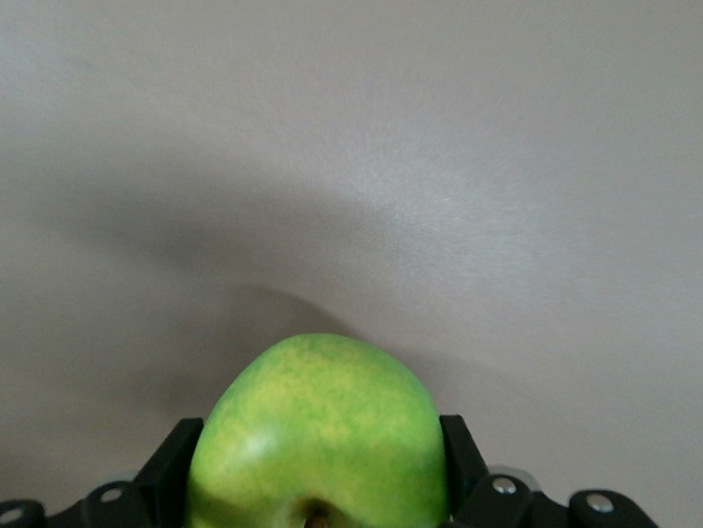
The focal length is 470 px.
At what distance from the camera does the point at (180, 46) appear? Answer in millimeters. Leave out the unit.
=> 210
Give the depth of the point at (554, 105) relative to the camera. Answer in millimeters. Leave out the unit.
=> 216
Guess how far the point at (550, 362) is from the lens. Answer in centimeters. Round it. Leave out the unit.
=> 23
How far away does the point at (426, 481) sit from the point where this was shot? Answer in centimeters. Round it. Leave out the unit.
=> 13
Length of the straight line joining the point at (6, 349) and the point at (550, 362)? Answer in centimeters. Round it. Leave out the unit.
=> 27
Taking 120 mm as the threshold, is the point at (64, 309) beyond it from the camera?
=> Yes
